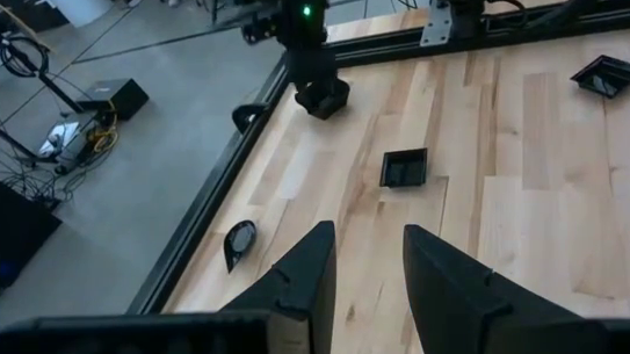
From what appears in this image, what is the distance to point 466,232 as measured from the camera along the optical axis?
16.56 inches

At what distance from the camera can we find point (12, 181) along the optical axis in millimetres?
2772

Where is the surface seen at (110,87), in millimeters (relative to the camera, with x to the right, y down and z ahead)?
(-1645, -723, 3118)

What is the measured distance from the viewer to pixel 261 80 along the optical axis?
8.935ft

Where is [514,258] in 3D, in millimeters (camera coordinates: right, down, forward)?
(209, 85, 380)

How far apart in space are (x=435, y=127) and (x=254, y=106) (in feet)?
1.160

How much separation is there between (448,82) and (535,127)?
16.7 centimetres

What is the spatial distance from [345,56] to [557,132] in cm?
43.1

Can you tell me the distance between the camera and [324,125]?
0.654 metres

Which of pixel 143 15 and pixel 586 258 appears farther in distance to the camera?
pixel 143 15

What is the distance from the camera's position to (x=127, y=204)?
2.356 metres

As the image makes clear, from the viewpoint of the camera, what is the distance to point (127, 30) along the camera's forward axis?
181.44 inches

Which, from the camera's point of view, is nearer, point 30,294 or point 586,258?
point 586,258

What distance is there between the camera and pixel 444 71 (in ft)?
2.031

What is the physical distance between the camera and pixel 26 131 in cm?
331.0

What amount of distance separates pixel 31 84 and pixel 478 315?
493.5cm

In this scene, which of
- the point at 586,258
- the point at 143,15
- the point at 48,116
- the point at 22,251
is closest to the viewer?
the point at 586,258
